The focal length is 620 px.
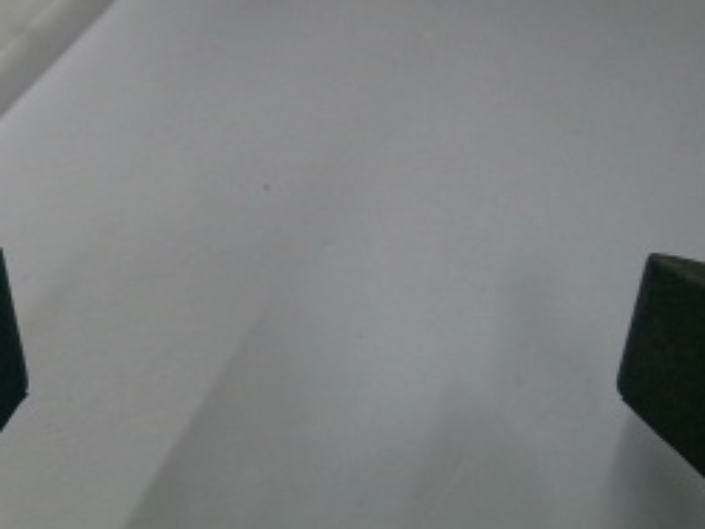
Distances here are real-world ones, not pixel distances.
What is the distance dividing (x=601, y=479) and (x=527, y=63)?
0.105 meters

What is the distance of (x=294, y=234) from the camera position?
0.147 meters

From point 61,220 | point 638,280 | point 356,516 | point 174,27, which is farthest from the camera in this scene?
point 174,27

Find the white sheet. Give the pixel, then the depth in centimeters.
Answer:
(359, 129), 16.3 centimeters

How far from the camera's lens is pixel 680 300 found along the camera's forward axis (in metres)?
0.086

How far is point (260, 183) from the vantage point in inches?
6.16

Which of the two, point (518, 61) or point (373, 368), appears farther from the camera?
point (518, 61)

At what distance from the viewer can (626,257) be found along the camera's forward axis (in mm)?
138

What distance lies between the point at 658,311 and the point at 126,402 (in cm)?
10.2

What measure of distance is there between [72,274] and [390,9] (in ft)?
0.386

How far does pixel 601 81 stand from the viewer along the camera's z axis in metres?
0.164

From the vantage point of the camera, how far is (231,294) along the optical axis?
0.461 ft

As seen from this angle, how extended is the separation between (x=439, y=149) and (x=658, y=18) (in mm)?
70

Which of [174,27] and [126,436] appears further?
[174,27]

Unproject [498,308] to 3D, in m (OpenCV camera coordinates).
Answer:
(0.030, 0.009, 0.134)

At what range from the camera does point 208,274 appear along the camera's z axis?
5.66 inches

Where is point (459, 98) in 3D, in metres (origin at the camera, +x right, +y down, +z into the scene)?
(0.027, -0.043, 0.165)

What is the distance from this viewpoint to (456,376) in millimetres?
127
